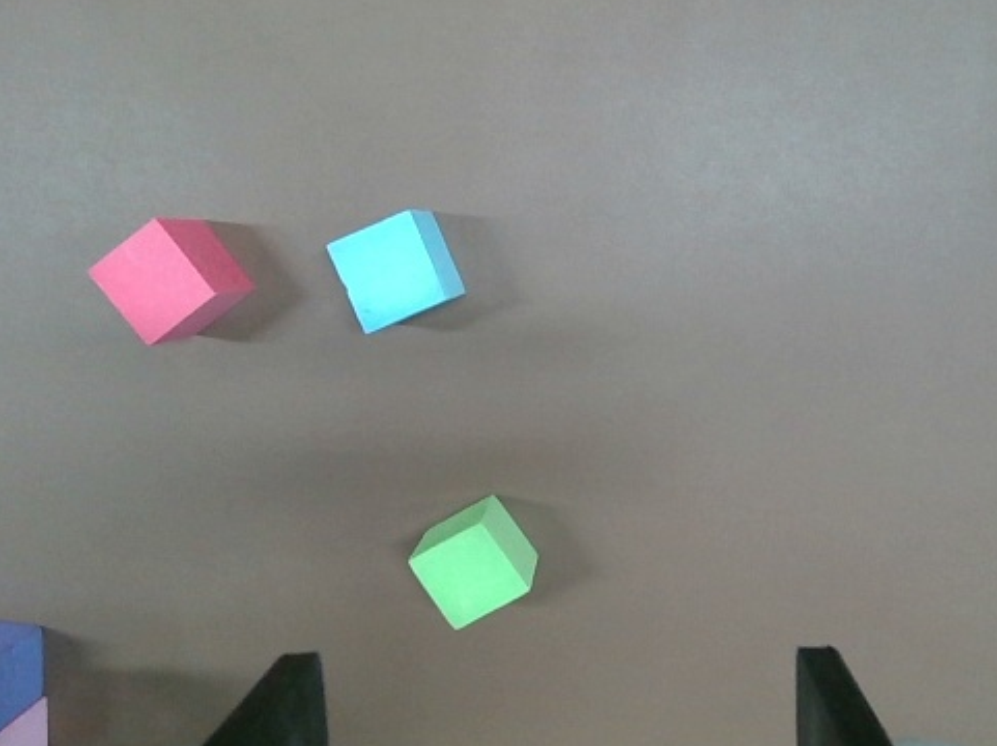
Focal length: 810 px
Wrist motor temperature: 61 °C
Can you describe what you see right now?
I see several colored blocks scattered on a plain grey-brown surface, with two dark gripper fingers showing at the bottom edge.
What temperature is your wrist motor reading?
It reads 61 °C.
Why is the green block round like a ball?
The green block isn't round; it's a cube.
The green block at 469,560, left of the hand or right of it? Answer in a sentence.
With the gripper as reference, the green block at 469,560 sits to the left.
